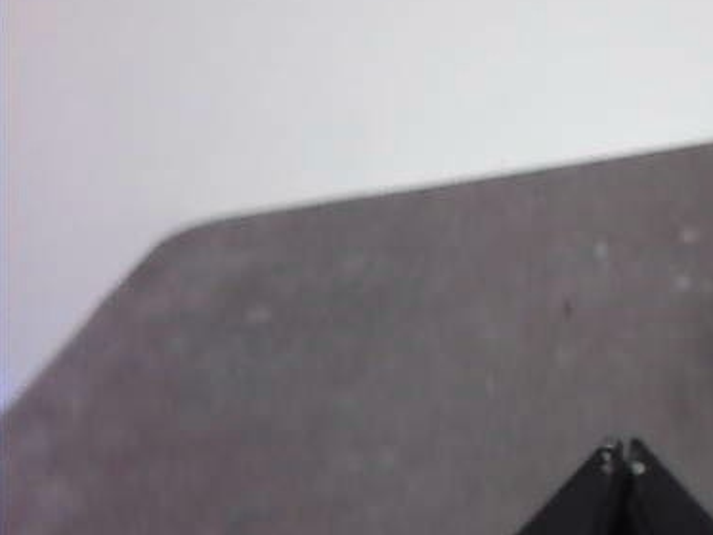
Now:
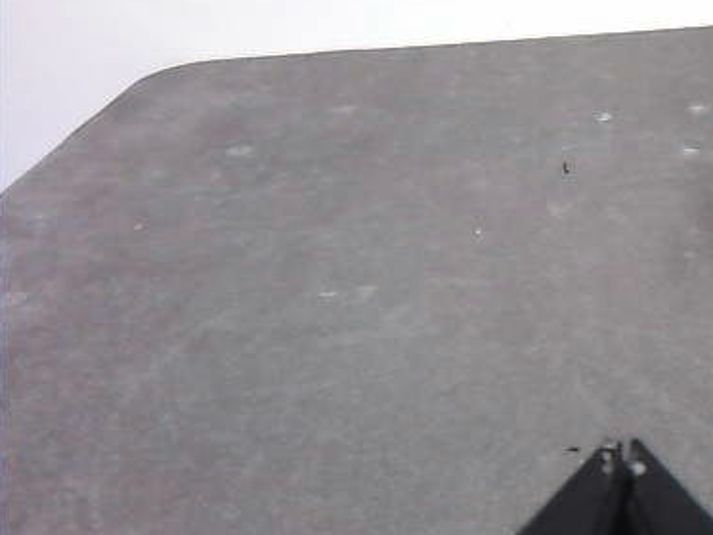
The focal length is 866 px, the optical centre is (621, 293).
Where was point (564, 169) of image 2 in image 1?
[567, 310]
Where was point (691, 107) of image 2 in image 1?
[682, 235]
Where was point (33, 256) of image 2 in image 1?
[71, 444]
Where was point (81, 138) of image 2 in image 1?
[106, 310]
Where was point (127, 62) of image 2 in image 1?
[144, 225]
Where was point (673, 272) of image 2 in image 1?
[678, 415]
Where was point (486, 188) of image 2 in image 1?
[494, 336]
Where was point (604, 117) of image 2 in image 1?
[601, 251]
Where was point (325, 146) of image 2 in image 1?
[339, 302]
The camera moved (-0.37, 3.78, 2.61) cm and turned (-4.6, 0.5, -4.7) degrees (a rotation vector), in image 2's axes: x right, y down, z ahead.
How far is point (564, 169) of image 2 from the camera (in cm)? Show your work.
Same point in image 1: (567, 310)
Lens distortion: small
With the camera's turn undone = (567, 310) rotated by (4.6, -0.5, 4.7) degrees = (561, 236)
Parallax in y = 236 - 169 = 67 px
Pixels from centre = 236 - 293 = -57 px
Depth = (focal length * move down - pixels from centre * move ahead) / parallax = (866 * 3.78 - (-57) * 2.61) / 67 = (3273.48 - (-148.77)) / 67 = 3422.25 / 67 = 51.1 cm
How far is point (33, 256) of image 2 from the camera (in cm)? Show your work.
Same point in image 1: (71, 444)
Lens distortion: small
With the camera's turn undone = (71, 444) rotated by (4.6, -0.5, 4.7) degrees = (57, 328)
Parallax in y = 328 - 256 = 72 px
Pixels from centre = 328 - 293 = 35 px
Depth = (focal length * move down - pixels from centre * move ahead) / parallax = (866 * 3.78 - 35 * 2.61) / 72 = (3273.48 - 91.35) / 72 = 3182.13 / 72 = 44.2 cm
